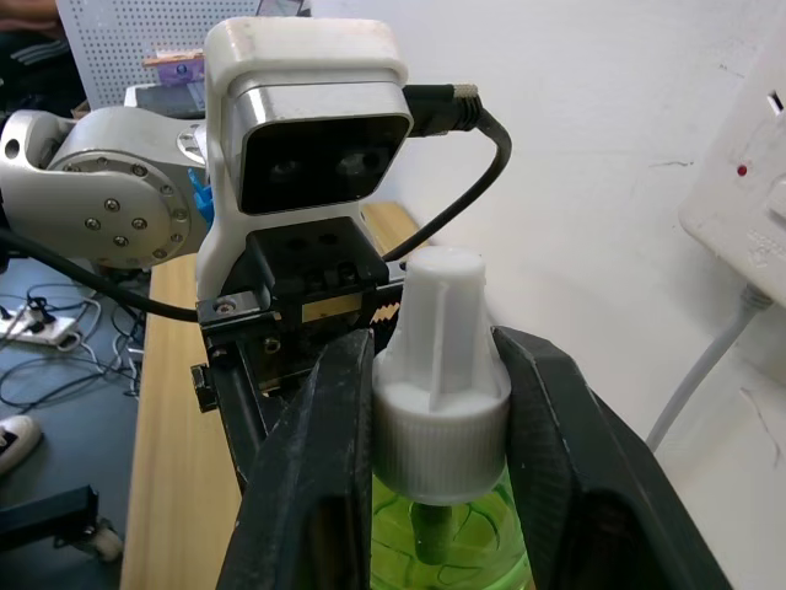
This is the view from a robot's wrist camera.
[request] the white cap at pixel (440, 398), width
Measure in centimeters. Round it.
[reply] 2 cm
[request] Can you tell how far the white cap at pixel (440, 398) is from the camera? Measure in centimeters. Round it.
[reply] 8 cm
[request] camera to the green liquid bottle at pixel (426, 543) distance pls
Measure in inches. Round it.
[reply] 4 in
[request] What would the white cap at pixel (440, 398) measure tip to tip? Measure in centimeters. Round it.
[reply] 5 cm
